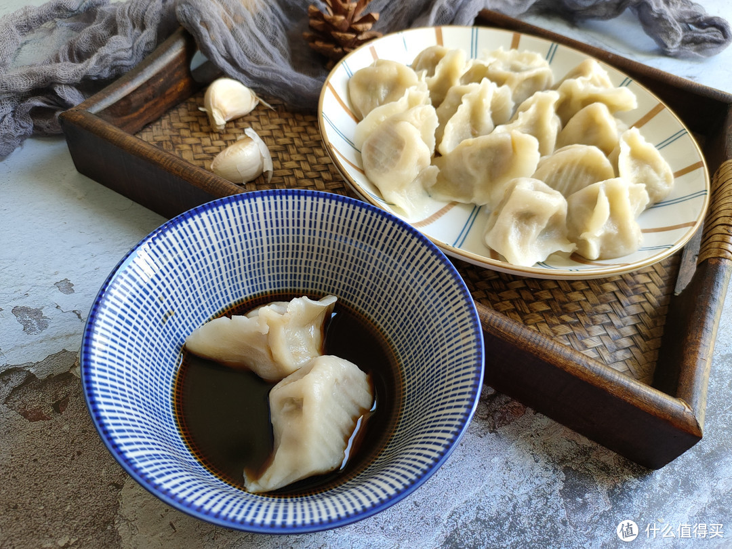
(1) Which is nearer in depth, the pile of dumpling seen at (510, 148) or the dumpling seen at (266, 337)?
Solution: dumpling
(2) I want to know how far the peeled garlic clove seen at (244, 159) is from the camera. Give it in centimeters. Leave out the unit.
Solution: 39.5
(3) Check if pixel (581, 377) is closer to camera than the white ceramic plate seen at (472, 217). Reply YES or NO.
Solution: YES
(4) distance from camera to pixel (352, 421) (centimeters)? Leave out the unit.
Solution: 29.9
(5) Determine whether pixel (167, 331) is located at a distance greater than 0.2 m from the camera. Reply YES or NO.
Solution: YES
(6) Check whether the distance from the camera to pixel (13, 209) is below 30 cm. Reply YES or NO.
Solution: NO
